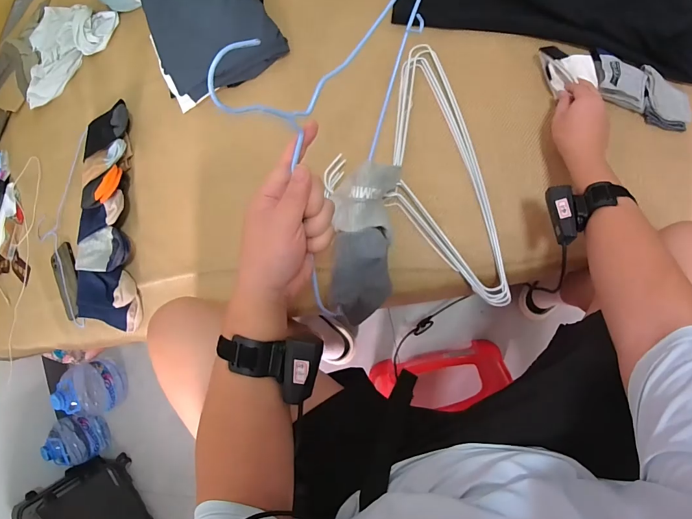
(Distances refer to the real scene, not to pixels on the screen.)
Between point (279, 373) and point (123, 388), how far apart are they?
985mm

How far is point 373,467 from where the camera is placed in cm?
40.8

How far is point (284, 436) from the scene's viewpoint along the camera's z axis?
1.234ft

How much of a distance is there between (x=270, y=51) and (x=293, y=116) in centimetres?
34.8

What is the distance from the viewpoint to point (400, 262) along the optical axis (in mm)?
565

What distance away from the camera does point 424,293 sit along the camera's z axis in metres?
0.585

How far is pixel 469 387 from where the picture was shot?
0.933 metres

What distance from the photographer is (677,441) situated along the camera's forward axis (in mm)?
191

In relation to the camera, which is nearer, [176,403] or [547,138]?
[176,403]

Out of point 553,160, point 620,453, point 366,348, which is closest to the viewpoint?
point 620,453

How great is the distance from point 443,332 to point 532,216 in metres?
0.478

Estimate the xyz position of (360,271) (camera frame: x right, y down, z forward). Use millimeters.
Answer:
(16, 13, 448)

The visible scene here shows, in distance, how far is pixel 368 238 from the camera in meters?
0.444

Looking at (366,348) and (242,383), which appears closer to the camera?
(242,383)

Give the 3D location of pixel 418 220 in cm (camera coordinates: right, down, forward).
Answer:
(10.1, -5.5, 55.0)

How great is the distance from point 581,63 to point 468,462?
578 mm

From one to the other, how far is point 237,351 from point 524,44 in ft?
1.953

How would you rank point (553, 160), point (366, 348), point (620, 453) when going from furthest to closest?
1. point (366, 348)
2. point (553, 160)
3. point (620, 453)

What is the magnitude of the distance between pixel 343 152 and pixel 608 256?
1.252ft

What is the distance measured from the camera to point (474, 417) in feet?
1.490

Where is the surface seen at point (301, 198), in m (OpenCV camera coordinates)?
(-0.040, -0.054, 0.350)

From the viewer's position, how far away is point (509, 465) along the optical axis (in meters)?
0.350
